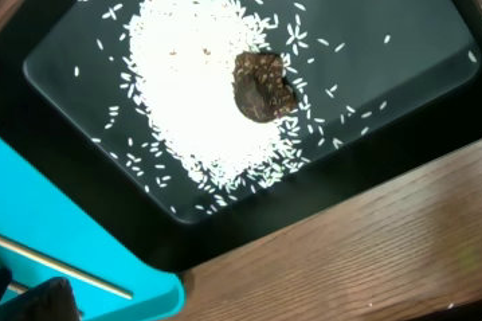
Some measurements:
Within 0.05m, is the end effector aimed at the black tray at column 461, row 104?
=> No
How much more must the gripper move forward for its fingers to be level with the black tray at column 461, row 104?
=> Around 15.1cm to go.
